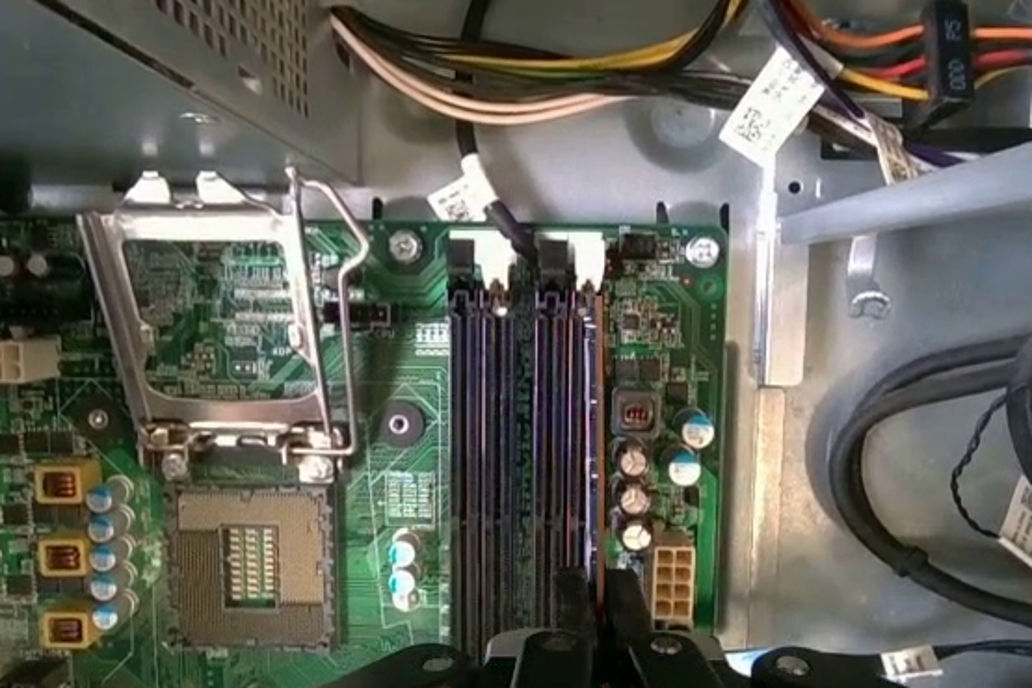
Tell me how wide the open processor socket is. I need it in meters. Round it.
0.04 m
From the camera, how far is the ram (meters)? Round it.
0.17 m
